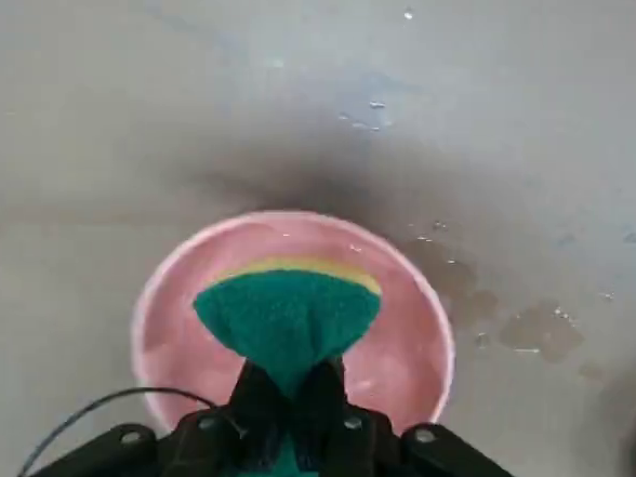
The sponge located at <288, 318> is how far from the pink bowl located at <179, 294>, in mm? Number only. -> 83
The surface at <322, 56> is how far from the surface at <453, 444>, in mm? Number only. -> 167
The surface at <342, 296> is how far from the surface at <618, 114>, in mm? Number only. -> 161
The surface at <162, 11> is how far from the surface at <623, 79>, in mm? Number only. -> 212
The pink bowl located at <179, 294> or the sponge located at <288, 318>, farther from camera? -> pink bowl
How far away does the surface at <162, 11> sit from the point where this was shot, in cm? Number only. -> 19.3
